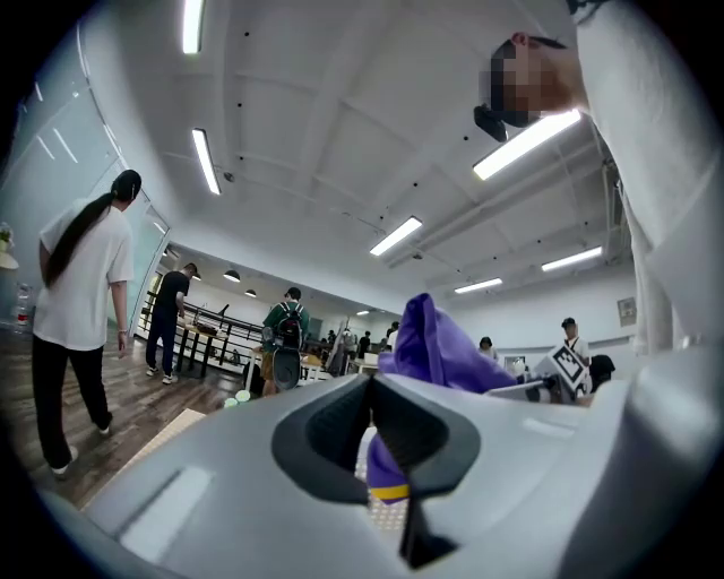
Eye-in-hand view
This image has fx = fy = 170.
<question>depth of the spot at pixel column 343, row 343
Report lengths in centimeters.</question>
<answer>324.9</answer>
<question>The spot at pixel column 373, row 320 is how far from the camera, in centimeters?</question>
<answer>521.7</answer>
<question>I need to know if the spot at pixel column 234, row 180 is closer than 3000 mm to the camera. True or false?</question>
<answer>True</answer>
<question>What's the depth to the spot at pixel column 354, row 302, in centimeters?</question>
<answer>401.6</answer>
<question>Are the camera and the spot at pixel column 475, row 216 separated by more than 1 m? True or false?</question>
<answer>True</answer>
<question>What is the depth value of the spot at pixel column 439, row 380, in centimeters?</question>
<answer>15.4</answer>
